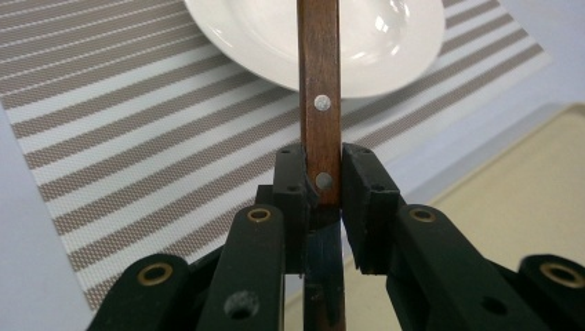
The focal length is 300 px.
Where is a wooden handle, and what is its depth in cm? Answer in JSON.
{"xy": [322, 79], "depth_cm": 10.0}
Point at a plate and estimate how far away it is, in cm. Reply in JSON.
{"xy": [391, 29], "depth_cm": 25.5}
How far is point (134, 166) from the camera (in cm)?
18.8
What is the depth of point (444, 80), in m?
0.27
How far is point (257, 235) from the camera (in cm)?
6.6
